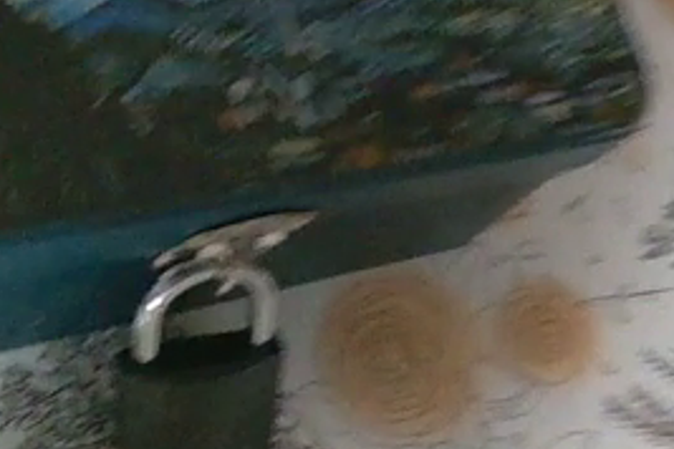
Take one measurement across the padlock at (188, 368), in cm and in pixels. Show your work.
Real span ~ 3.1 cm
Edges: (117, 368), (281, 368)
Apparent span = 281 - 117 = 164 px
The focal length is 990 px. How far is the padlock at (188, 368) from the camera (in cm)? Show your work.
Distance from the camera = focal length * real span / apparent span = 990 * 3.1 / 164 = 18.7 cm
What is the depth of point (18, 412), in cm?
19.7
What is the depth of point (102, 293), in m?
0.18
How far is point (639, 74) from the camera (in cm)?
19.6
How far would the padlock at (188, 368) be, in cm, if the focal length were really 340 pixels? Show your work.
Distance from the camera = focal length * real span / apparent span = 340 * 3.1 / 164 = 6.4 cm
